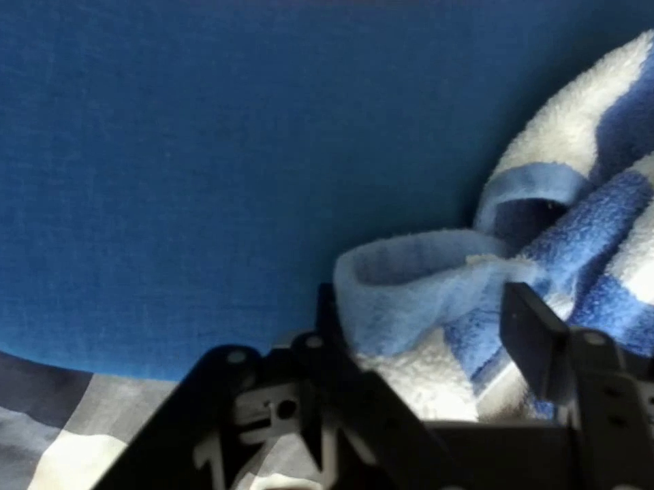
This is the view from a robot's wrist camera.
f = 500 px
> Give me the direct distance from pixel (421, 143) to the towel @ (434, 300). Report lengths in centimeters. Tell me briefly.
approx 7.6 cm
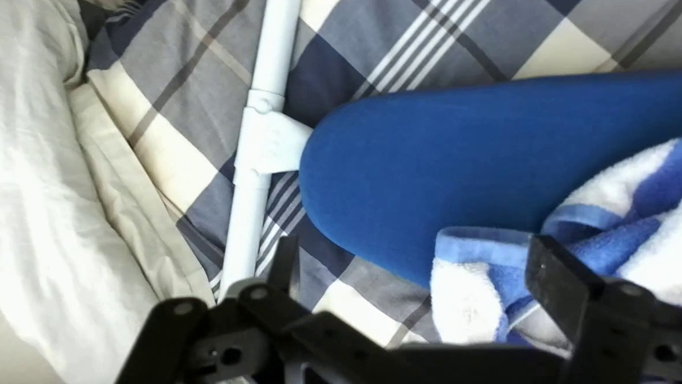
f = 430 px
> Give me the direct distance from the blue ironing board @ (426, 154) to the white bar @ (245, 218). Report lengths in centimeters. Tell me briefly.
approx 16.9 cm
